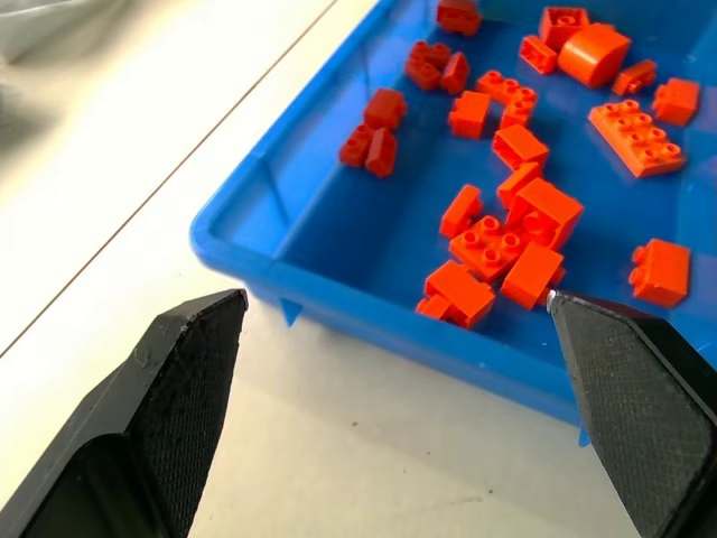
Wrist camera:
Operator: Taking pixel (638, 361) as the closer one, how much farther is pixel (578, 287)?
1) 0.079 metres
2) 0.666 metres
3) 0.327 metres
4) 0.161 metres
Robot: 4)
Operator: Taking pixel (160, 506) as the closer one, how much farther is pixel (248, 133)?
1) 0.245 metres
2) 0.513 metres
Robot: 1)
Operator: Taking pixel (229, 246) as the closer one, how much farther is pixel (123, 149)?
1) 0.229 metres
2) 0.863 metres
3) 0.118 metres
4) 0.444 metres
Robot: 3)
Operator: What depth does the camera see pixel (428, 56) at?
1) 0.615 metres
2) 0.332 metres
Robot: 2)
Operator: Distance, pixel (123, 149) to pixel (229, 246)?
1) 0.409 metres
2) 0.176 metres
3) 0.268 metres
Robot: 2)
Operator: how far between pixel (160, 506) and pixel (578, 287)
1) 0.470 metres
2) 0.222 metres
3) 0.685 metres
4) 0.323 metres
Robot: 2)
